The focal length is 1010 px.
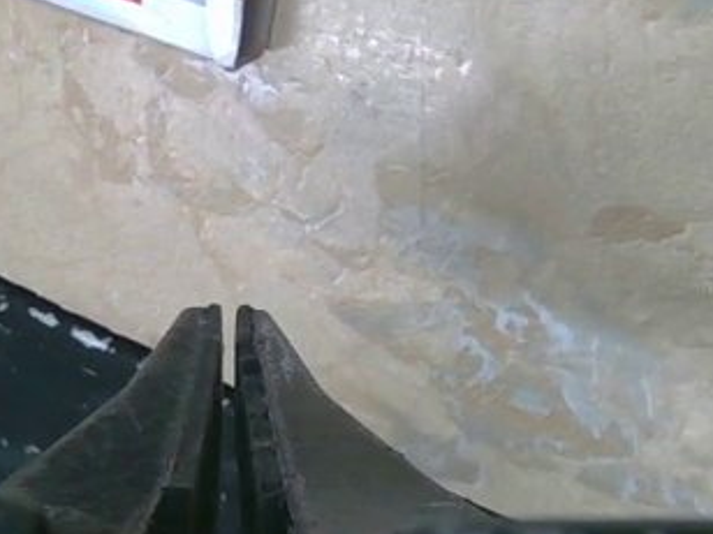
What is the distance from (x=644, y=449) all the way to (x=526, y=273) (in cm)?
3.8

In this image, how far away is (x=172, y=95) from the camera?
7.67 inches

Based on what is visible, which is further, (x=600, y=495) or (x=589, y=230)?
(x=600, y=495)

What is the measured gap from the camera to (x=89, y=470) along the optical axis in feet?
0.28

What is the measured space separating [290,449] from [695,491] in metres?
0.12

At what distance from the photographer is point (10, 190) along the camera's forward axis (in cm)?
22.3

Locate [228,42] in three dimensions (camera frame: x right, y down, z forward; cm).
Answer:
(-2.3, -3.9, 17.1)

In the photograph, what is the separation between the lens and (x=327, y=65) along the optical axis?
0.18 metres

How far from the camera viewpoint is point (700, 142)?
160mm

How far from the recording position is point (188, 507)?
0.08 m

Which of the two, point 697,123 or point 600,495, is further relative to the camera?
point 600,495

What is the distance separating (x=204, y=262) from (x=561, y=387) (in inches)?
2.93

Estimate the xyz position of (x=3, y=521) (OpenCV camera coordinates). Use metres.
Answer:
(-0.012, 0.009, 0.033)

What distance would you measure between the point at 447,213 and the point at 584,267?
2.5 centimetres

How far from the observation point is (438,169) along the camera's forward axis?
0.18 meters

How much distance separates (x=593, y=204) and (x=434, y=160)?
0.091 ft

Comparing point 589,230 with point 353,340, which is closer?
point 589,230

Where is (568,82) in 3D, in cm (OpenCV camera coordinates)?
(3.3, -3.0, 16.4)

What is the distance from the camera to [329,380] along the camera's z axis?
8.17 inches

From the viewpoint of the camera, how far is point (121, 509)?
7.5cm
